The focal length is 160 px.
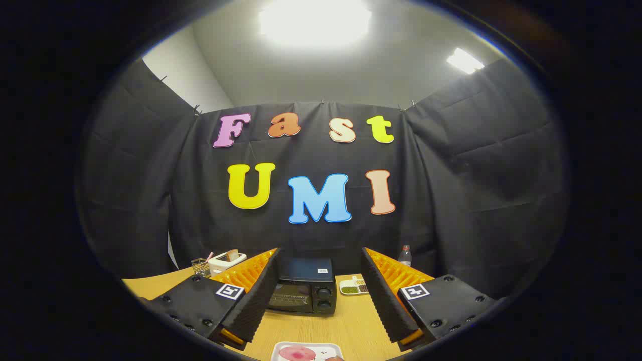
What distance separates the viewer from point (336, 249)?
2.773ft

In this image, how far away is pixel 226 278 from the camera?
7.9 cm

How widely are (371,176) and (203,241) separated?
3.891 ft

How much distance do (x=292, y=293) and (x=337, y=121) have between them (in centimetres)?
122.5

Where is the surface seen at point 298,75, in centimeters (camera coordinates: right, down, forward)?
(-43.1, -203.3, 200.8)

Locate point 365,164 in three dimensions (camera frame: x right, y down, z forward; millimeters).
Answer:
(258, -165, 1032)

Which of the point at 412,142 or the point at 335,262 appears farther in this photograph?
the point at 412,142

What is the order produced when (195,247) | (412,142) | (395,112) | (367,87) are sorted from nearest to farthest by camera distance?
1. (195,247)
2. (412,142)
3. (395,112)
4. (367,87)

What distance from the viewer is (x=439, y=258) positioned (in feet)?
2.23

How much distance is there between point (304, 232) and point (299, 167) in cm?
44.8

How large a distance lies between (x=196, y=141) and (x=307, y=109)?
98.3 cm

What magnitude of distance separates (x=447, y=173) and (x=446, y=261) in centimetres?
58.5

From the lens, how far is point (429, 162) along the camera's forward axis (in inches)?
35.86

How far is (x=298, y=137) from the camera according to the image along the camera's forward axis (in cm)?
107.8

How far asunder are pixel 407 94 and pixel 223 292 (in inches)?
121.78

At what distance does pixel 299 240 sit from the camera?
0.85 m

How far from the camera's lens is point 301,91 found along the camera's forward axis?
232.3 centimetres

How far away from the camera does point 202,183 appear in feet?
2.95

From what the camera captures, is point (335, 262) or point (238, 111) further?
point (238, 111)

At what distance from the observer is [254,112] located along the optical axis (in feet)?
3.79

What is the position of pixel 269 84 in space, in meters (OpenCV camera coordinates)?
(-0.963, -2.005, 2.176)

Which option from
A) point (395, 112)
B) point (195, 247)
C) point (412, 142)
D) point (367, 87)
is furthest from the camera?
point (367, 87)

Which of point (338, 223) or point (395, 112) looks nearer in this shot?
point (338, 223)
